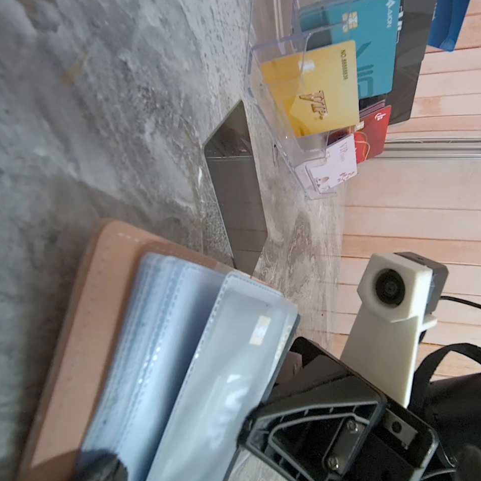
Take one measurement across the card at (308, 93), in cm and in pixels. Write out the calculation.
True size ≈ 5.2 cm
Opposite edges: (277, 101), (356, 81)
Apparent size = sqrt((356 - 277)^2 + (101 - 81)^2) = 81 px
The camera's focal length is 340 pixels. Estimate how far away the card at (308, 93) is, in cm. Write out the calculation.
Distance = focal length * true size / apparent size = 340 * 5.2 / 81 = 21.8 cm
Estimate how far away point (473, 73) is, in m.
0.630
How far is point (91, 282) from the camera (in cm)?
8.1
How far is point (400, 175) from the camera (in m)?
0.876
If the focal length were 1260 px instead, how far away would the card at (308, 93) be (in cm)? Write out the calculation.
Distance = focal length * true size / apparent size = 1260 * 5.2 / 81 = 80.9 cm
